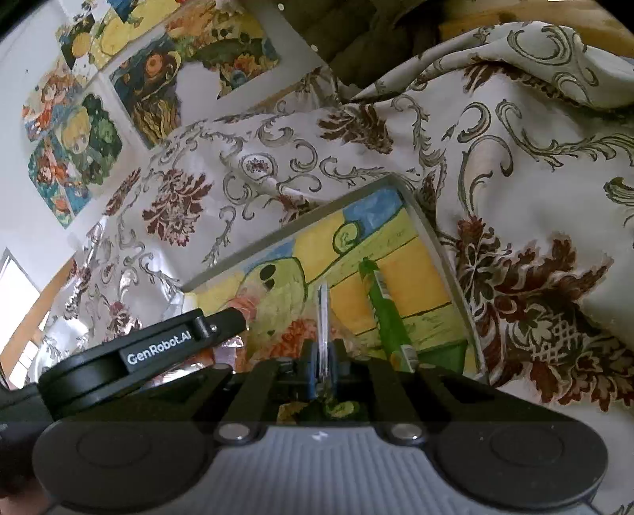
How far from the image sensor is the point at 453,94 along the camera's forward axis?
0.272 metres

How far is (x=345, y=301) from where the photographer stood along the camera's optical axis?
25.1cm

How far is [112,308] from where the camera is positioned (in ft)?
1.424

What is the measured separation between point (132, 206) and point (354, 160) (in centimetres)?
47.0

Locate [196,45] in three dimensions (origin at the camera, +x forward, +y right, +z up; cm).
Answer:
(63.8, -38.6, 71.0)

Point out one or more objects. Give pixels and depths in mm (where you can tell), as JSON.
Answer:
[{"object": "green stick snack", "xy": [382, 313], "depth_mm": 198}, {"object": "tray", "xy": [435, 245], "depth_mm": 199}, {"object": "thin silvery packet", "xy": [323, 313]}]

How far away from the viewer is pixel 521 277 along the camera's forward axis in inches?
6.21

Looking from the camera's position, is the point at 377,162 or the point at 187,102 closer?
the point at 377,162

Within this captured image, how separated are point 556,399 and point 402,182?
236mm

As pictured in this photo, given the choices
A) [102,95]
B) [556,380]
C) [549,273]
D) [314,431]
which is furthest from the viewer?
[102,95]

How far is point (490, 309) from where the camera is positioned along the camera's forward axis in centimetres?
17.7

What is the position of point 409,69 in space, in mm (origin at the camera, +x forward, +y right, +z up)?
(364, 137, 323)

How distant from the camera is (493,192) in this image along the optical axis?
0.589 feet

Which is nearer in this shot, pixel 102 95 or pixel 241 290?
pixel 241 290

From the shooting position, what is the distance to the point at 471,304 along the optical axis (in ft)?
0.619

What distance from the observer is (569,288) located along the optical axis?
0.118 meters

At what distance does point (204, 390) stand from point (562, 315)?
7.54 inches

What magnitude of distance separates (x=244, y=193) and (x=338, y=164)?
15.6cm
